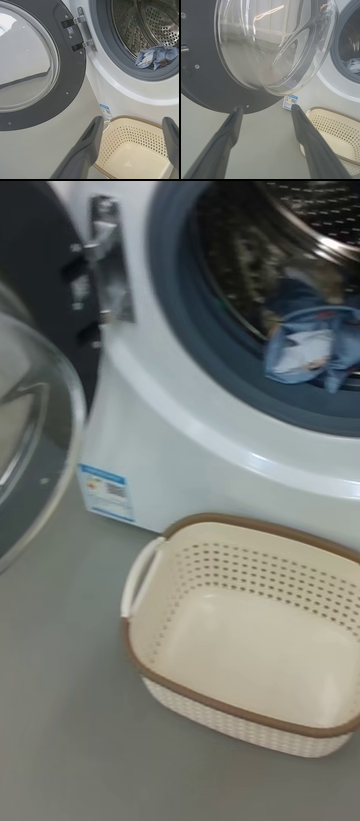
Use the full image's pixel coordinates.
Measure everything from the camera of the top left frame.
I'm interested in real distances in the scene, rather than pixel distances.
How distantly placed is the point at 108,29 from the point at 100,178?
515 millimetres

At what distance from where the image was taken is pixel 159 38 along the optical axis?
0.616 meters

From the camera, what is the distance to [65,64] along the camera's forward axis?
1.673ft

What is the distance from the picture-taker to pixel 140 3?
0.580 metres

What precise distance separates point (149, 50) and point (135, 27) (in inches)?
8.43

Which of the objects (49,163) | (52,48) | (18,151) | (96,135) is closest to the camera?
(96,135)

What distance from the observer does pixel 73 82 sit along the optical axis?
543 mm

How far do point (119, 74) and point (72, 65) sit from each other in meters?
0.158

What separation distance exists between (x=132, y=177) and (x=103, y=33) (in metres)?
0.488

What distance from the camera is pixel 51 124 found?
0.940m

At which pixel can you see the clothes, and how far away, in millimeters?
[157,57], 426 millimeters

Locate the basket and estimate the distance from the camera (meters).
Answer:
(133, 158), 0.533 meters

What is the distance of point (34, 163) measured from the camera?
2.313ft

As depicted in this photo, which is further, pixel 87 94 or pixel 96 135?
pixel 87 94

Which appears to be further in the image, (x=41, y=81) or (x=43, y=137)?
(x=43, y=137)

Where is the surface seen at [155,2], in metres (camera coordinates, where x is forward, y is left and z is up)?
(0.555, -0.260, 0.350)

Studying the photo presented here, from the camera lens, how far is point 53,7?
0.450 metres

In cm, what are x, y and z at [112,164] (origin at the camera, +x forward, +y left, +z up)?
(55.1, -8.8, -28.9)

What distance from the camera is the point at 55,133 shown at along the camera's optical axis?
0.852 metres
